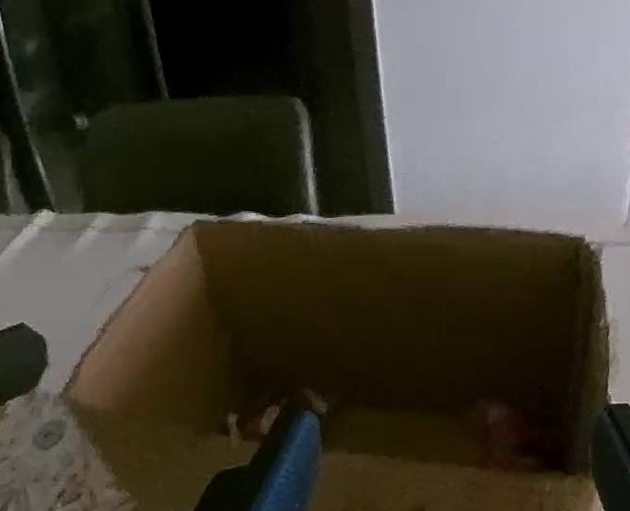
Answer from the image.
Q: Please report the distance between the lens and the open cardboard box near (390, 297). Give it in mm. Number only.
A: 326
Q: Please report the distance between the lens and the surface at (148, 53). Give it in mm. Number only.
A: 1596
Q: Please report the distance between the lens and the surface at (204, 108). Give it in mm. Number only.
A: 731
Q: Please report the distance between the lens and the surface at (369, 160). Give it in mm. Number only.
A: 1461
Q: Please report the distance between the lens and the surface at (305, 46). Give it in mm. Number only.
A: 1500
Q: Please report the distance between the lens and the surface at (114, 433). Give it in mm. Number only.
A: 241
